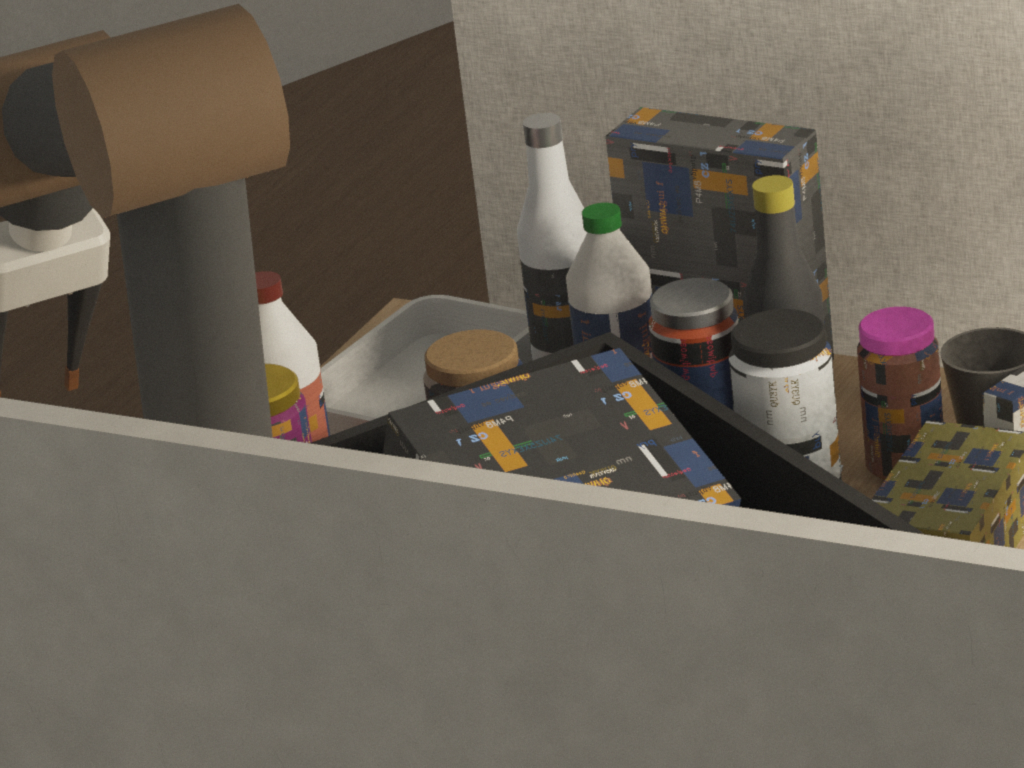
Measure the straight-line distance from the jar @ (896, 382) to the spot at pixel (505, 468). Give it in meters. Tell me briefly.

About 0.34 m.

Measure the straight-line distance from the spot at pixel (868, 322) to the spot at pixel (776, 158). Give it in meters. Tell me briefly.

About 0.17 m.

Measure the straight-line distance from the spot at pixel (961, 537) to the spot at pixel (467, 336). Give it in meters. Tell me briefly.

About 0.46 m.

